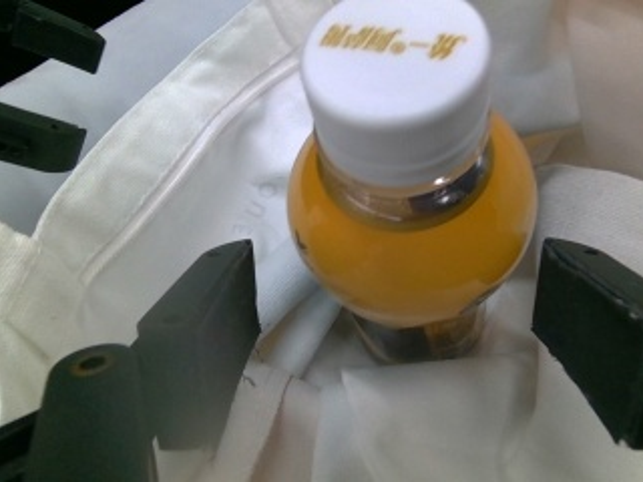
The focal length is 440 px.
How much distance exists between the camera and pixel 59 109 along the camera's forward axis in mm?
332

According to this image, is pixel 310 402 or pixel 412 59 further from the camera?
pixel 310 402

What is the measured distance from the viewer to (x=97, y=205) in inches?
6.02

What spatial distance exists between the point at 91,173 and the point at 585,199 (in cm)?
16.0

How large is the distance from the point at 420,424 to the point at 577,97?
0.136m

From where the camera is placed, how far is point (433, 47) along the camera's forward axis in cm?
6.4

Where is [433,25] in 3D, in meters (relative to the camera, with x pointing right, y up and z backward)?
(0.017, 0.033, -0.065)

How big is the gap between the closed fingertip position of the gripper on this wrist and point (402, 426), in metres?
0.049

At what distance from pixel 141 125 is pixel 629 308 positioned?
170 mm

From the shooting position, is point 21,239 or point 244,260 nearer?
point 244,260

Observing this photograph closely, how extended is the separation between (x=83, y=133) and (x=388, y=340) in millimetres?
149

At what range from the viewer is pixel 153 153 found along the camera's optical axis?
0.174 metres

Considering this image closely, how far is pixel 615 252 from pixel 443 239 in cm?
6.9

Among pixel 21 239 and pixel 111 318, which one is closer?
pixel 21 239

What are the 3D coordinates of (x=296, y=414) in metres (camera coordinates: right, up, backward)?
(-0.009, -0.062, -0.156)

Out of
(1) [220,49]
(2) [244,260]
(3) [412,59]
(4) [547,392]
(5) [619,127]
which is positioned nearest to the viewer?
(3) [412,59]

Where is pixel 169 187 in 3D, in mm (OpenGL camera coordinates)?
(-59, 21, -177)

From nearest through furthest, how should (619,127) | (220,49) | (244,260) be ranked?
1. (244,260)
2. (619,127)
3. (220,49)

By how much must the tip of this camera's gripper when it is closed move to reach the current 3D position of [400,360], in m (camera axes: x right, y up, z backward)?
(0.012, -0.036, -0.050)

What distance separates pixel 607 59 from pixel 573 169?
54 mm

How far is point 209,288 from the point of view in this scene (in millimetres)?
81

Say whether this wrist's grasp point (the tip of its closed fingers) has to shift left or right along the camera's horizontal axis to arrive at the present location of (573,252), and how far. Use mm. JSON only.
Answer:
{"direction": "right", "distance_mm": 33}

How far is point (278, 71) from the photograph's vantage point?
8.13 inches

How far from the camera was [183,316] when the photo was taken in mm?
72

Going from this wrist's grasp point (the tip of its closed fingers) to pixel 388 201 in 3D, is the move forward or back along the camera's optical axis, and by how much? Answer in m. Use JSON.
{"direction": "back", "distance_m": 0.032}

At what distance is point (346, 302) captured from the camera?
105mm

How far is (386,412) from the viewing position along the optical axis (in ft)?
0.422
